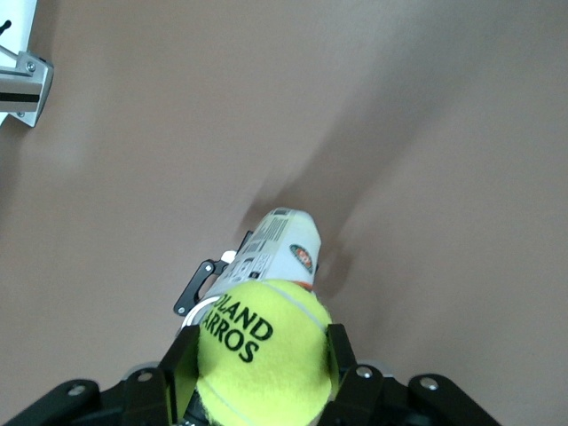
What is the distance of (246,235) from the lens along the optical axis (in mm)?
390

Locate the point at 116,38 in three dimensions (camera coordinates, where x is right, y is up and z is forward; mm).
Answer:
(-190, 197, 381)

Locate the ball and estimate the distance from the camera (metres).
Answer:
(263,351), 0.135 metres

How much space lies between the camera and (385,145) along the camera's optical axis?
1.200 ft

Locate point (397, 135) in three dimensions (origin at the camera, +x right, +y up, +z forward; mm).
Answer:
(117, 83, 361)

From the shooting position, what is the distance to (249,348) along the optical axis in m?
0.136

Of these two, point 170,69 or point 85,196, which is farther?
point 85,196

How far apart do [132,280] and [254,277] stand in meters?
0.307

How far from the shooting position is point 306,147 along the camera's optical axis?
0.380 meters

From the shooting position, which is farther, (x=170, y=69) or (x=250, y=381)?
(x=170, y=69)

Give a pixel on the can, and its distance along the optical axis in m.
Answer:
(276,249), 0.270 m

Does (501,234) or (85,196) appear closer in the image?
(501,234)

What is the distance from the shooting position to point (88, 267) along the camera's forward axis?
475 millimetres

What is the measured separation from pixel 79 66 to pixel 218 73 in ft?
0.560

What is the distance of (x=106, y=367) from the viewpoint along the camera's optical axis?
521mm

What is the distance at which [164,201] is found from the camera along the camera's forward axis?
0.426 metres

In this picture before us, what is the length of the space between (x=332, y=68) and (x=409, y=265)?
0.234 m

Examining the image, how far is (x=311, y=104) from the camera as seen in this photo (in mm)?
367

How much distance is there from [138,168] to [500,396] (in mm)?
527
